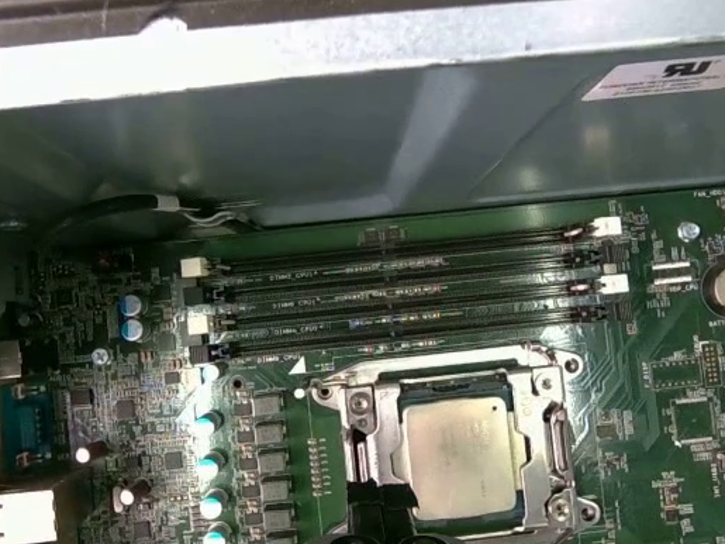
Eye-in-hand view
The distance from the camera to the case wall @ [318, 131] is 12.6 centimetres.
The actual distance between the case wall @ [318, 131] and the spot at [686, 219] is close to 16.6 centimetres.
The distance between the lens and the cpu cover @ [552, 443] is 20.4 centimetres.
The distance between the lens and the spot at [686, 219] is 22.0 centimetres.
